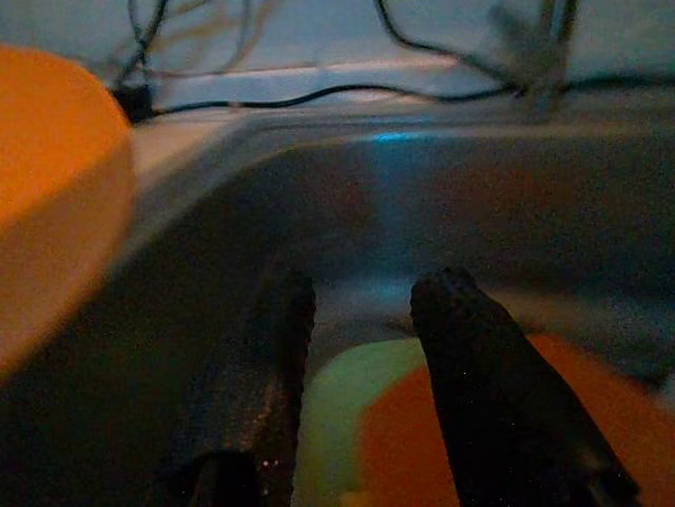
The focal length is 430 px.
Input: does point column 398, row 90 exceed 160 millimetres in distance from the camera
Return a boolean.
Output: true
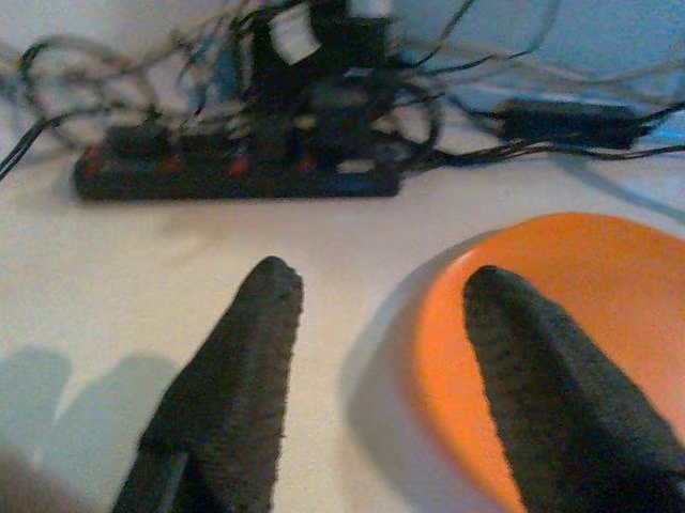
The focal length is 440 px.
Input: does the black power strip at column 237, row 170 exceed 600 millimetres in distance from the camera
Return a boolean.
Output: false
